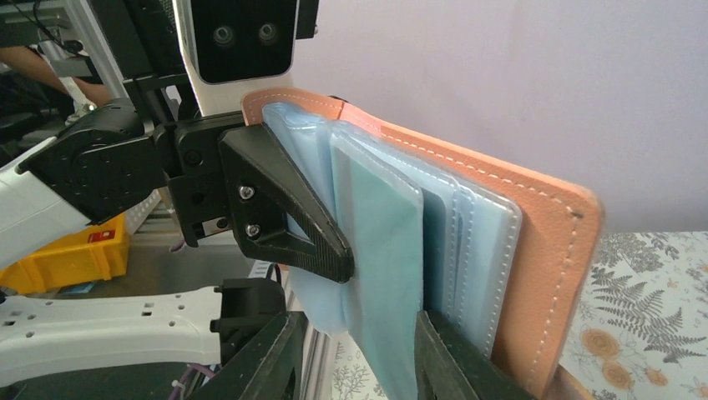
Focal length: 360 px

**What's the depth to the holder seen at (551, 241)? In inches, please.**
2.5 inches

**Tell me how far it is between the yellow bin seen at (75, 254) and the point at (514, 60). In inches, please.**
28.6 inches

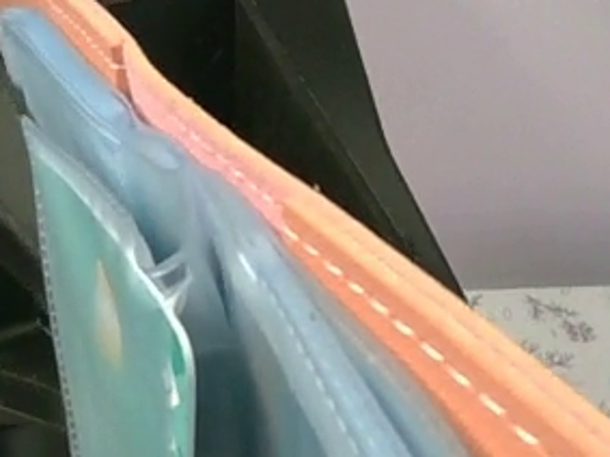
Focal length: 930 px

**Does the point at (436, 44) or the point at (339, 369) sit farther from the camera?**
the point at (436, 44)

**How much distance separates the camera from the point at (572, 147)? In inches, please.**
24.6 inches

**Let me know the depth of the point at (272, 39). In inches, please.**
6.4 inches

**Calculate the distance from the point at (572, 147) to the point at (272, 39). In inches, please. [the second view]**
19.4 inches

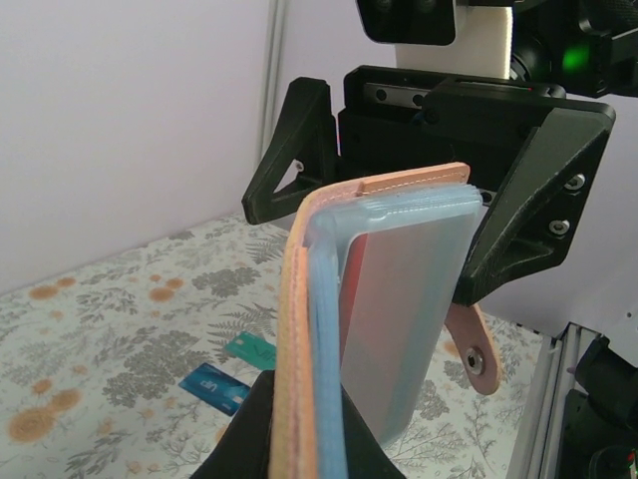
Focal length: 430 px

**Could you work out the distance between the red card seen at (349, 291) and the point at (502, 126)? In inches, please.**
4.6 inches

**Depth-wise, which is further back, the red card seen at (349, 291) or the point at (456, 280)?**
the point at (456, 280)

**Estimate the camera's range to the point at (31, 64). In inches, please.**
22.1 inches

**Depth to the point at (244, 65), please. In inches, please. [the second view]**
6.8 inches

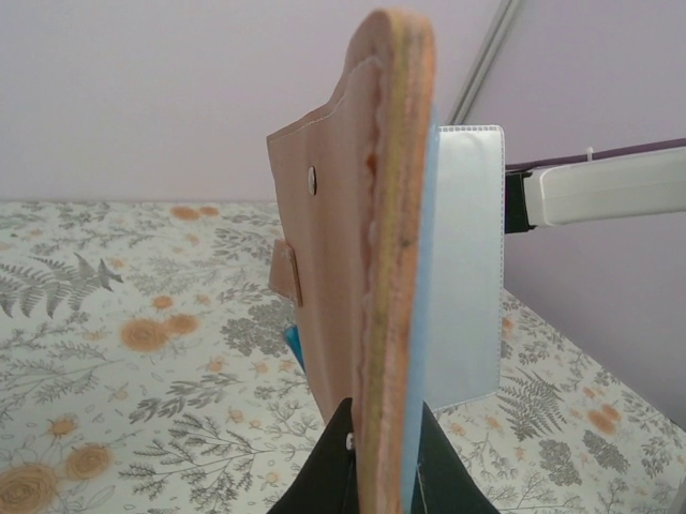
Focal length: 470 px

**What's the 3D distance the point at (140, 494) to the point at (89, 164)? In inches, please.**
17.2 inches

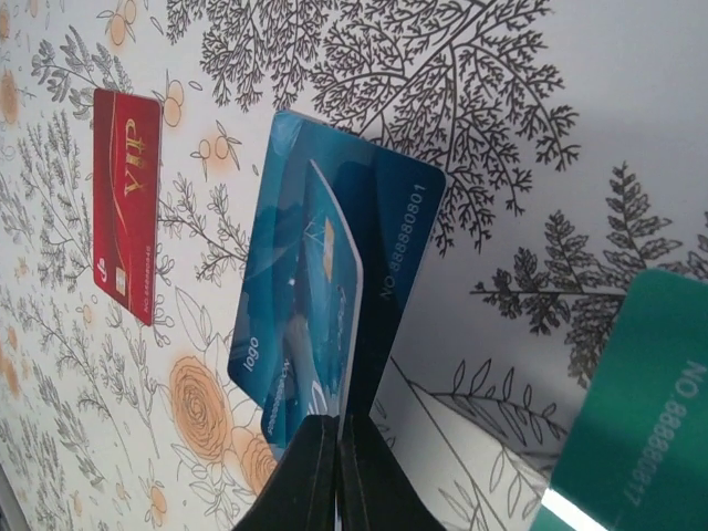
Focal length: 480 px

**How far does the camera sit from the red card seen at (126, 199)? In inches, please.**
7.2 inches

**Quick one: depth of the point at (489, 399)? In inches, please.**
3.8 inches

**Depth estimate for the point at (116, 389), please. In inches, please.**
8.5 inches

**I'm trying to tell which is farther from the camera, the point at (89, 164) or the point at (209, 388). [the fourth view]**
the point at (89, 164)

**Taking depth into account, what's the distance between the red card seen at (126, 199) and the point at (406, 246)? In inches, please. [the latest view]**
5.2 inches

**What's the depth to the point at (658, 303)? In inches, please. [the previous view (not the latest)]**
28.8 inches

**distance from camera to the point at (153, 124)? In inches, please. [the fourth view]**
25.0 inches

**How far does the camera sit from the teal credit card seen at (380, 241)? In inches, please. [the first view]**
4.1 inches

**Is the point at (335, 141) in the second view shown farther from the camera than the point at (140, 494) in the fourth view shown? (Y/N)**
N

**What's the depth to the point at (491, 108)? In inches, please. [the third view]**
7.1 inches

